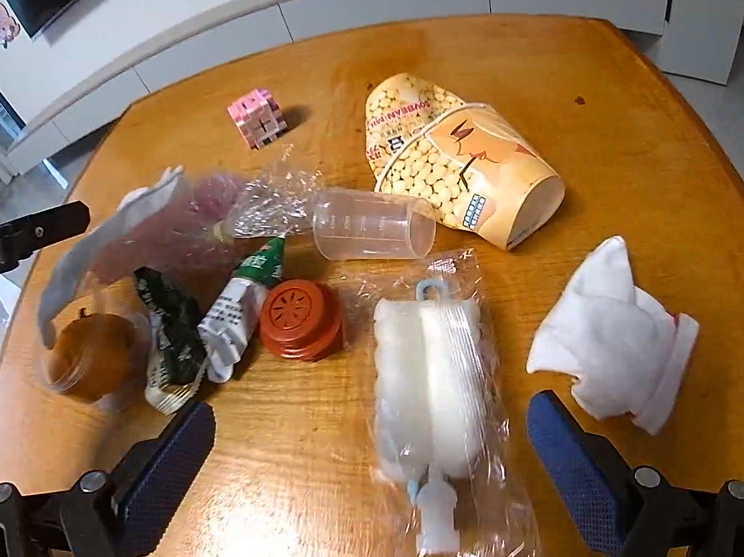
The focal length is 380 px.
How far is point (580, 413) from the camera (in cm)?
14.9
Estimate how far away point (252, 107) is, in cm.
27.5
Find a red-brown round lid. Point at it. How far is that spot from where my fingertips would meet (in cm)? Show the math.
Where the fingertips would meet: pixel (373, 397), depth ≈ 12.9 cm
Red-brown round lid: pixel (300, 319), depth ≈ 17.3 cm
Ahead = object depth - fingertip depth = 17.3 - 12.9 = 4.4 cm
Right of the fingertips ≈ -3.3 cm
Down from the fingertips ≈ -2.4 cm
Distance = √(ahead² + right² + down²) = √(4.4² + (-3.3)² + (-2.4)²) = 6.0 cm
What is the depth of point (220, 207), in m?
0.21
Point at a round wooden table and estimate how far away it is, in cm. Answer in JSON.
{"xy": [648, 133], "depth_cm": 22.0}
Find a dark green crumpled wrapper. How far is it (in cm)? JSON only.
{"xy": [170, 332], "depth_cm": 18.6}
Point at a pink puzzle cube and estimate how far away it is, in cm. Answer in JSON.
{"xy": [257, 118], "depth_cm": 27.9}
